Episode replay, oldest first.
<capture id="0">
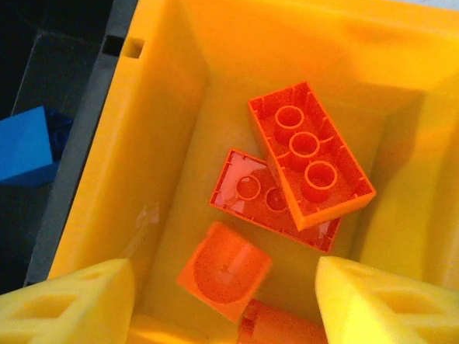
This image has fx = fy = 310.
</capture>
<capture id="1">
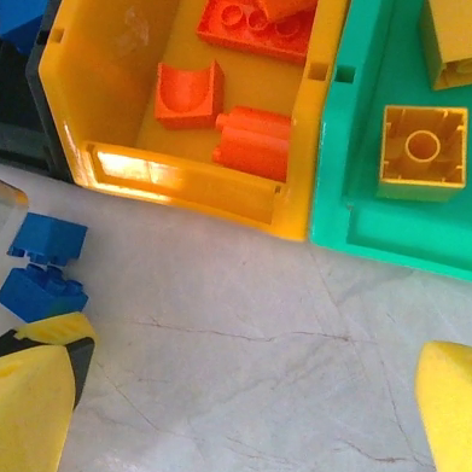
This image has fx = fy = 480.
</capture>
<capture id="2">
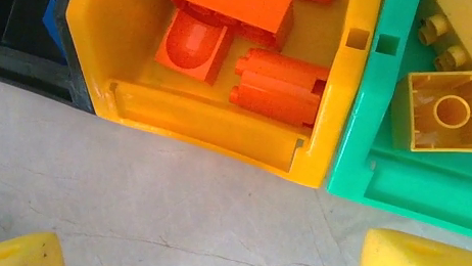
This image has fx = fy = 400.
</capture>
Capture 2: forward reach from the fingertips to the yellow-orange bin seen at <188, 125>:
9.9cm
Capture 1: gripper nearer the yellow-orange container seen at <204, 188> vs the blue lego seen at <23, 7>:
the yellow-orange container
